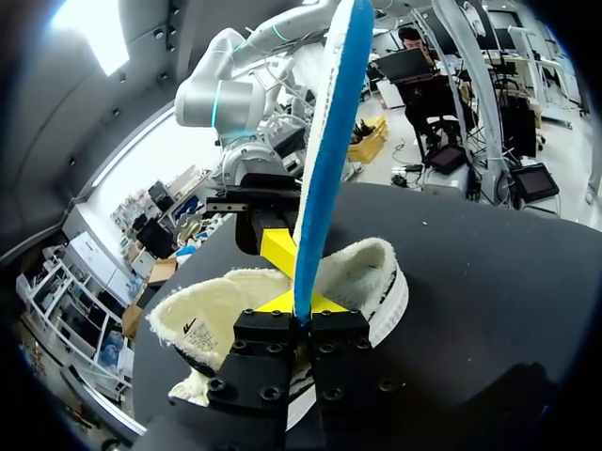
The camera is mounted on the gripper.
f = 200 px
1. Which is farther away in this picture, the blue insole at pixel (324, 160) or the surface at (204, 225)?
The surface at (204, 225).
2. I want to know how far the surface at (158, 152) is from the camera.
133.1 inches.
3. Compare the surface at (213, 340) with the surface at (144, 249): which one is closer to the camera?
The surface at (213, 340).
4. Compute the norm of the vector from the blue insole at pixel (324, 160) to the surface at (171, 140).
191.7 inches.
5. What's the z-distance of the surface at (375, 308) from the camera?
4.8 inches.
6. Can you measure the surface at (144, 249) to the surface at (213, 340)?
153.0 inches.
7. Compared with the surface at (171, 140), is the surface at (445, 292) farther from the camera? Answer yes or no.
No.
